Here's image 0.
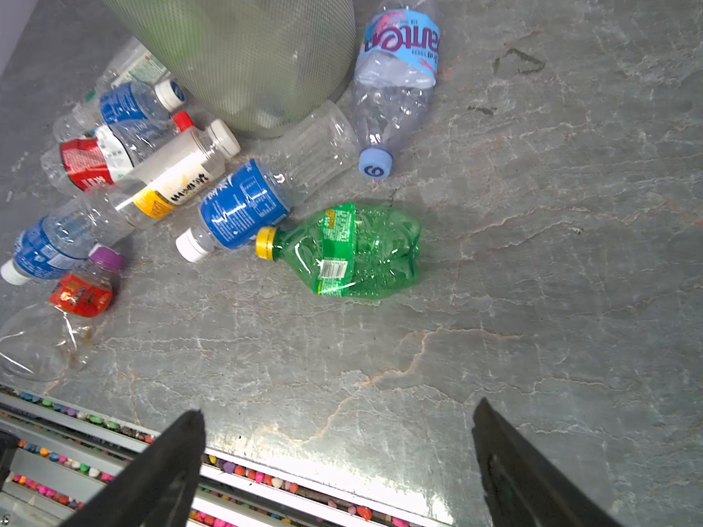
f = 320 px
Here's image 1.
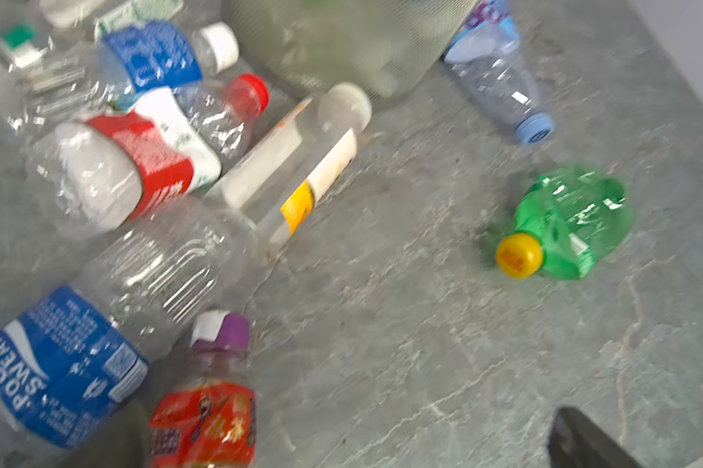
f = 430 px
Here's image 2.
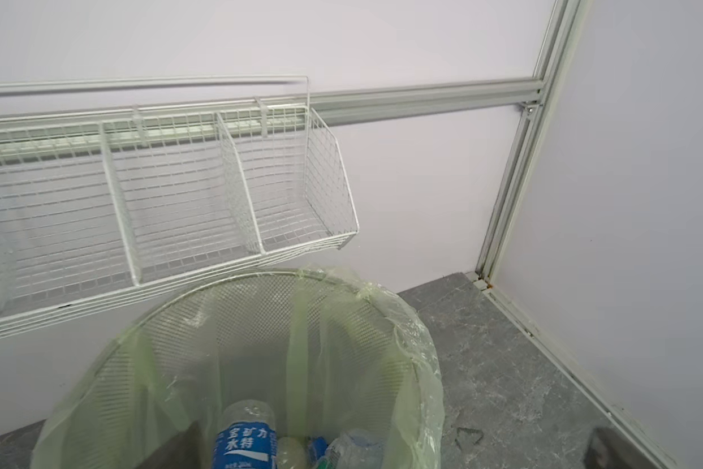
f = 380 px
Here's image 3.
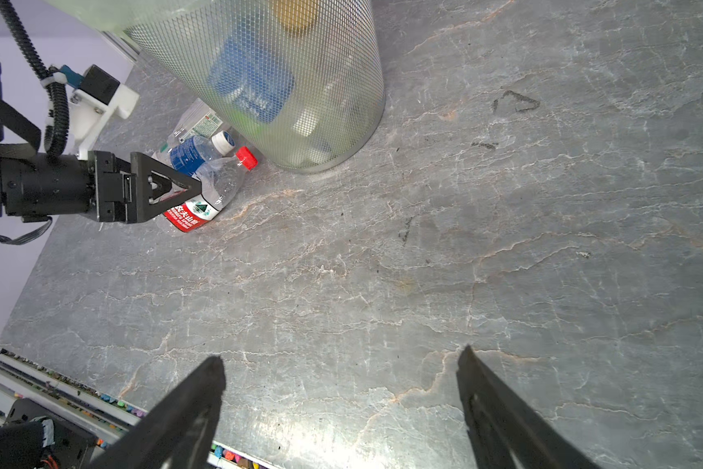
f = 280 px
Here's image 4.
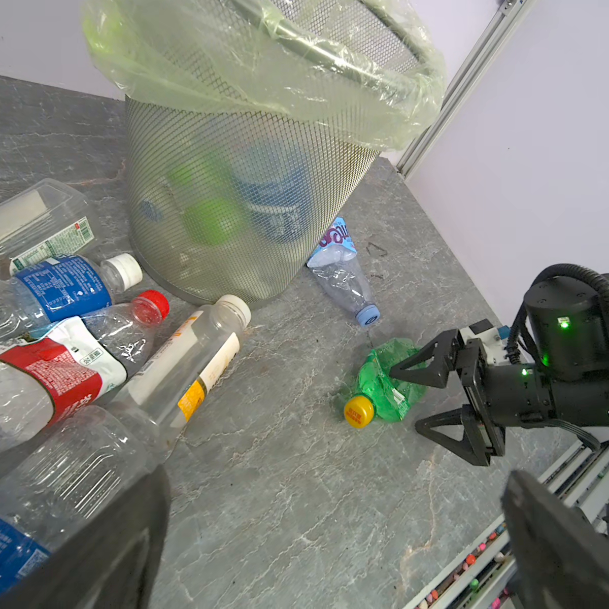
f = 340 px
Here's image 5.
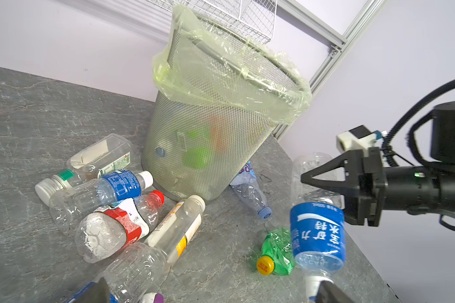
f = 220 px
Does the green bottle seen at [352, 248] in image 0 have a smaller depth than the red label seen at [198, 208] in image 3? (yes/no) yes
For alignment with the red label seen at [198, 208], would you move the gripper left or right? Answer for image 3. left
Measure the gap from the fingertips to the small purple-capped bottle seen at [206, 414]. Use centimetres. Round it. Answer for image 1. 14
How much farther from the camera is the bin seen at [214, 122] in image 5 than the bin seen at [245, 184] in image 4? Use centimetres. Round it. 7
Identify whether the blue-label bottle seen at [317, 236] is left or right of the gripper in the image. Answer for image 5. right
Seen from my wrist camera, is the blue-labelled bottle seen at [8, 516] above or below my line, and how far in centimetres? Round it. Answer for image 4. 10 down
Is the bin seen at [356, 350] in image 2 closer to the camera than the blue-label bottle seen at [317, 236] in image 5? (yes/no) no
